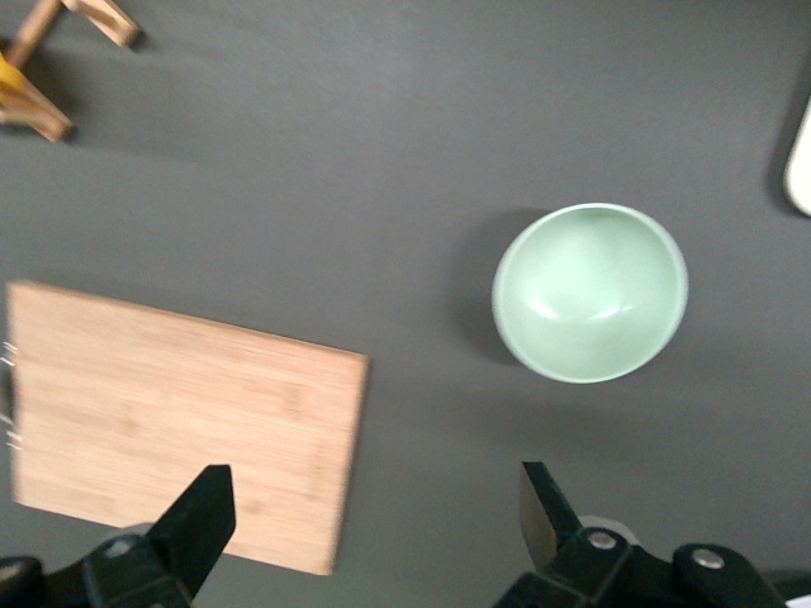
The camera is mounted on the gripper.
### By how much should the gripper move forward to bring its tips level with the pale green bowl @ column 591, row 291? Use a full sentence.
To be level with the pale green bowl @ column 591, row 291, the gripper must still advance 9.5 inches.

### Estimate the left/right move needed to align the gripper with the pale green bowl @ column 591, row 291. Use a full sentence.
The side offset from the fingertips to the pale green bowl @ column 591, row 291 works out to 6.2 inches right.

### In the picture from the camera on the wrist, what's the up/down difference between the pale green bowl @ column 591, row 291 and the gripper's direction line? Use a full sentence.
The up/down move of the end effector in its own frame that lines it up with the pale green bowl @ column 591, row 291 is 2.2 inches up.

